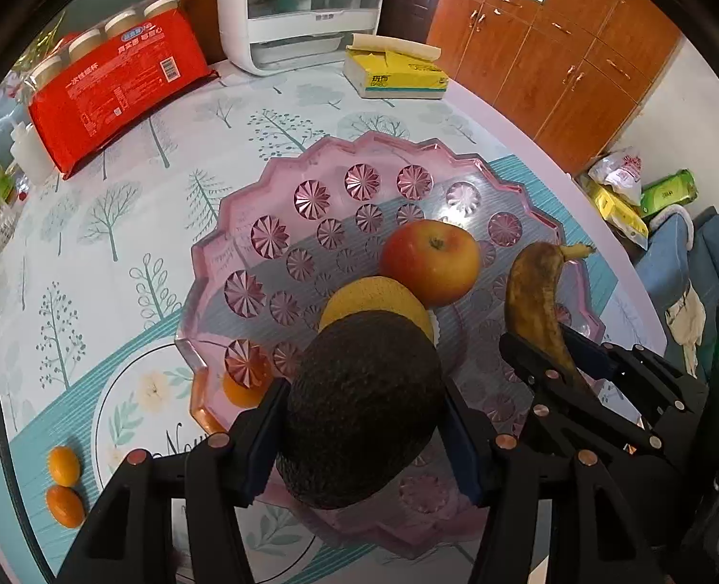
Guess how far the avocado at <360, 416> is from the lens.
3.1 inches

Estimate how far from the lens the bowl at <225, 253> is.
6.2 inches

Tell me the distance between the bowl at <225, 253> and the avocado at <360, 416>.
5.0 inches

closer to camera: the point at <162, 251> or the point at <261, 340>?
the point at <261, 340>

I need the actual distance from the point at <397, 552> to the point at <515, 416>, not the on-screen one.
4.6 inches

